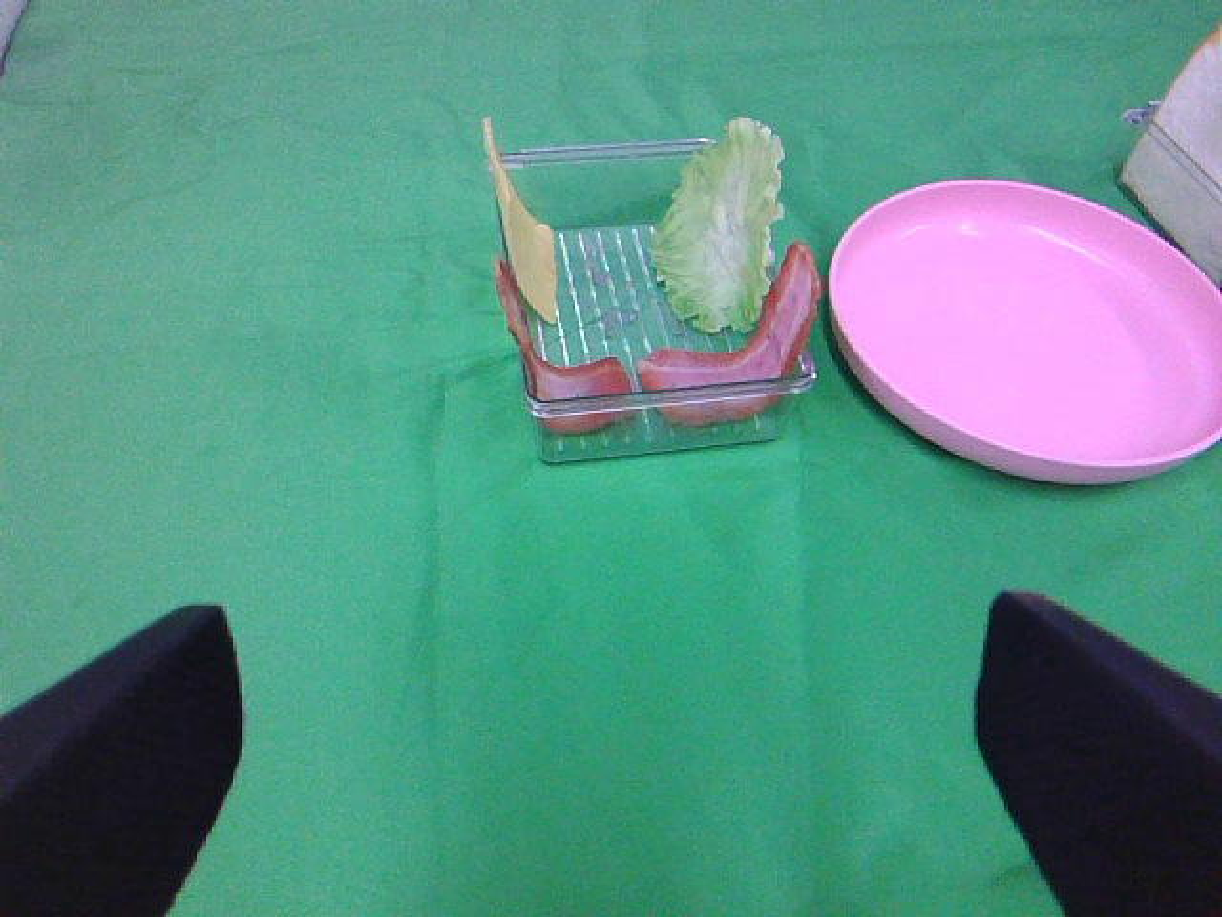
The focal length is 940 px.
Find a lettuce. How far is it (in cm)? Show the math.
Location: (715, 230)
Endpoints: (699, 328), (737, 119)
Size in pixels = sqrt((737 - 699)^2 + (328 - 119)^2) = 212 px
True size ≈ 10.9 cm
Distance = focal length * true size / size in pixels = 940 * 10.9 / 212 = 48.3 cm
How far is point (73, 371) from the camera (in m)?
0.471
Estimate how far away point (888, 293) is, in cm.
53.0
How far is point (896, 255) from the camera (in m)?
0.545
